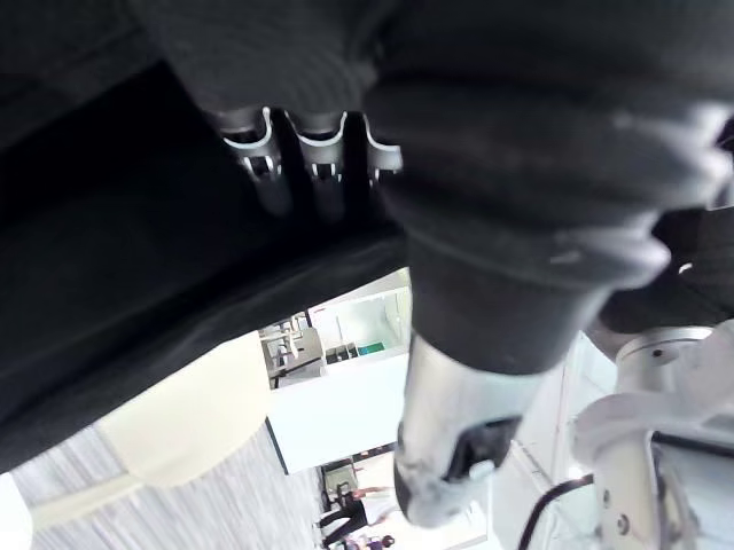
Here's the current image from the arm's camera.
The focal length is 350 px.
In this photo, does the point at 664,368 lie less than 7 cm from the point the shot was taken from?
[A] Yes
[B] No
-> B
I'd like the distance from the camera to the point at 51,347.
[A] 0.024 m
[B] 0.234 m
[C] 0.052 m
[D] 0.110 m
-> D
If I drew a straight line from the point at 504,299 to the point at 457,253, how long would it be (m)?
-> 0.012 m
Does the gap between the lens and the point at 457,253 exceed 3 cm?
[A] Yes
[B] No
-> A
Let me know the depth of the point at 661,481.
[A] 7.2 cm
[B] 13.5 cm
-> B
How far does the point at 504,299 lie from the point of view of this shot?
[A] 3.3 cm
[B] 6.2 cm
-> B
